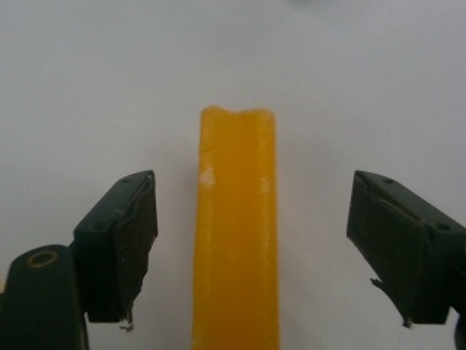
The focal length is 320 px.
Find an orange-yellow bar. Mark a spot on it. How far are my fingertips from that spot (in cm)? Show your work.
Where the fingertips would meet: pixel (251, 193), depth ~ 11.2 cm
Orange-yellow bar: pixel (235, 285), depth ~ 11.1 cm
Forward = object depth - fingertip depth = 11.1 - 11.2 = -0.1 cm
Right of the fingertips ~ -0.6 cm
Down from the fingertips ~ 3.2 cm
Straight-line distance = sqrt(forward**2 + right**2 + down**2) = sqrt((-0.1)**2 + (-0.6)**2 + 3.2**2) = 3.3 cm
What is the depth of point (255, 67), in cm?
19.9
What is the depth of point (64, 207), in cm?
17.8
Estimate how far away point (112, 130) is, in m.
0.189
